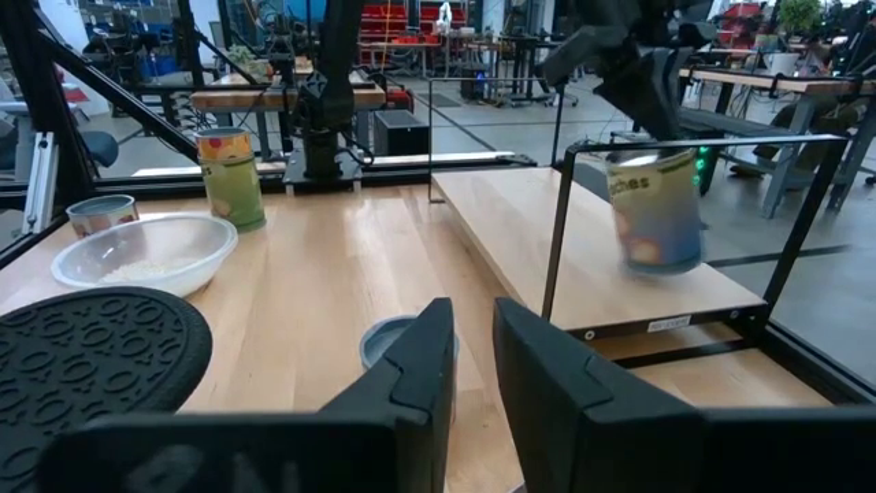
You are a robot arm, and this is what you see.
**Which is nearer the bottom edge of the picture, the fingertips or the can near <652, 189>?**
the fingertips

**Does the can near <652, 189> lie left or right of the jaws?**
right

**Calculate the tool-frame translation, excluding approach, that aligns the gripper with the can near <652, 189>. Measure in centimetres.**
16.2 to the right, 2.4 down

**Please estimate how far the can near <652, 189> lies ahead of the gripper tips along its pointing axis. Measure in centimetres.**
24.8

